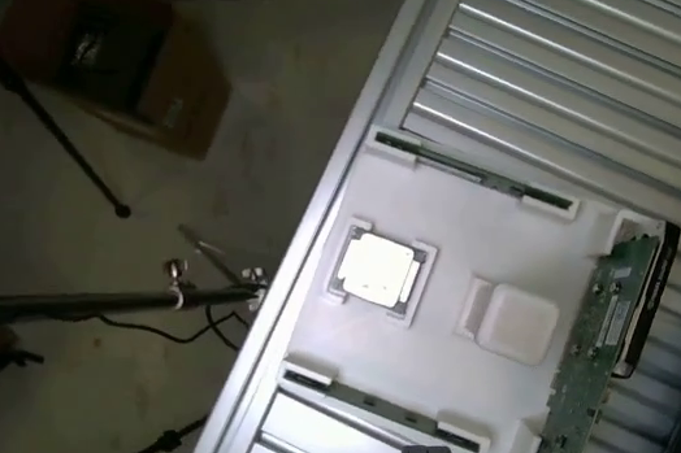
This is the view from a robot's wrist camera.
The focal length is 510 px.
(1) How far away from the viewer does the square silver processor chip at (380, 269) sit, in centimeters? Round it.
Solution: Approximately 34 centimeters.
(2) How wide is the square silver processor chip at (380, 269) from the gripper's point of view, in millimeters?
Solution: Roughly 53 millimeters.
